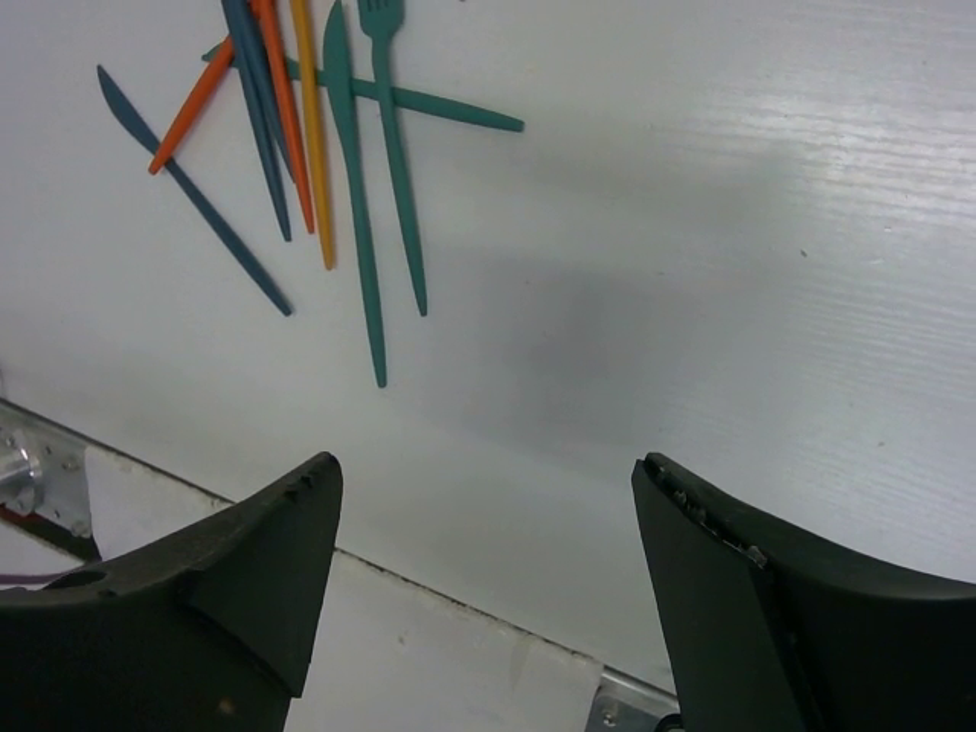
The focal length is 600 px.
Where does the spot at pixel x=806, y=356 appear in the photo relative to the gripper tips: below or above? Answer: Above
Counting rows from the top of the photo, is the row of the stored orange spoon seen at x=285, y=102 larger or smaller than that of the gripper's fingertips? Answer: Smaller
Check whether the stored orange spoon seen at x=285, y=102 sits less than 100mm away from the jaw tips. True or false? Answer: False
